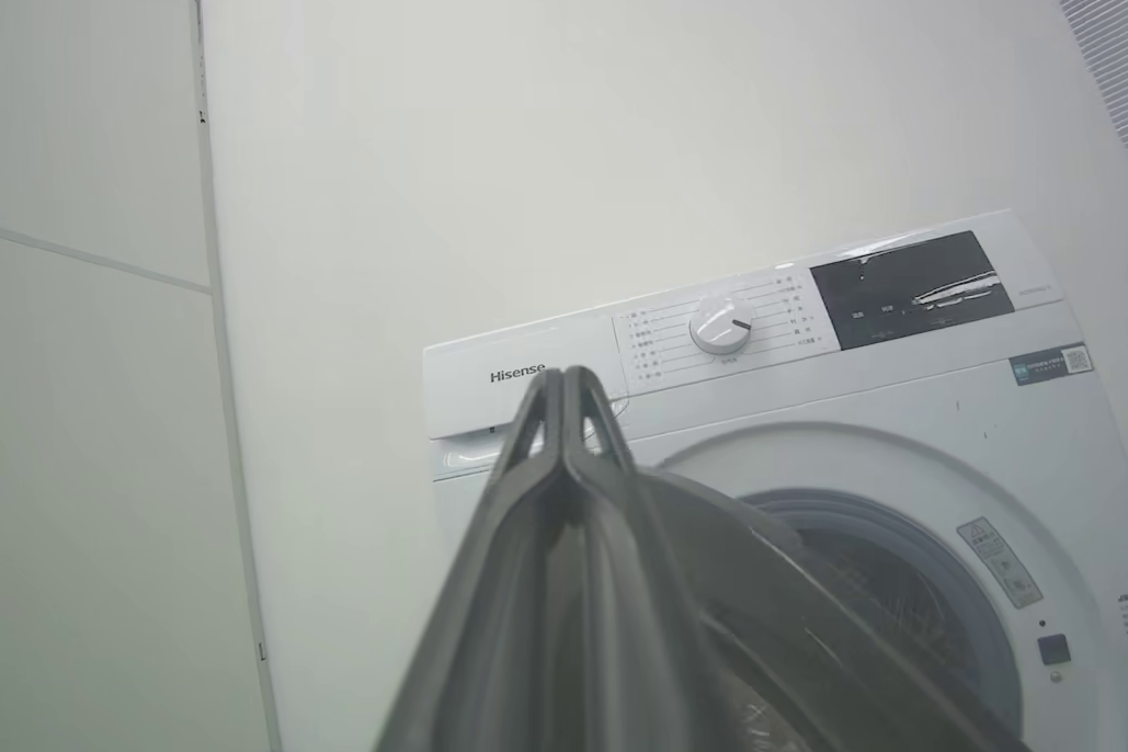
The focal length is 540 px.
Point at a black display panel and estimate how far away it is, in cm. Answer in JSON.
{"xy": [913, 291], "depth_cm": 48.8}
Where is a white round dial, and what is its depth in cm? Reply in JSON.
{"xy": [717, 326], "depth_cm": 49.6}
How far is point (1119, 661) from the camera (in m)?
0.404
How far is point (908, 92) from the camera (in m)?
1.105
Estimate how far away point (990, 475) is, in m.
0.440
